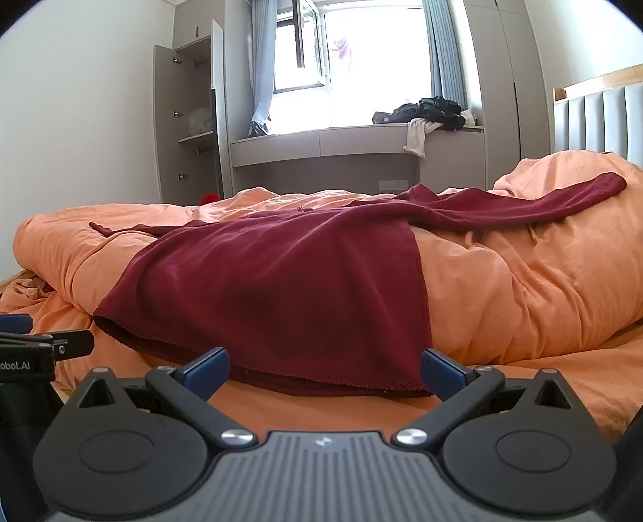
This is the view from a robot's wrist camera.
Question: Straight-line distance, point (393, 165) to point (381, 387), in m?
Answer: 2.387

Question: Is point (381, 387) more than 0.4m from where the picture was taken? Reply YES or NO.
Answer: NO

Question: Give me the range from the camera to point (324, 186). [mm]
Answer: 2510

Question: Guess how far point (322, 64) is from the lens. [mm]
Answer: 2189

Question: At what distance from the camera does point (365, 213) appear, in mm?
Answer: 332

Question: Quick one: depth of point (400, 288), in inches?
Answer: 10.5

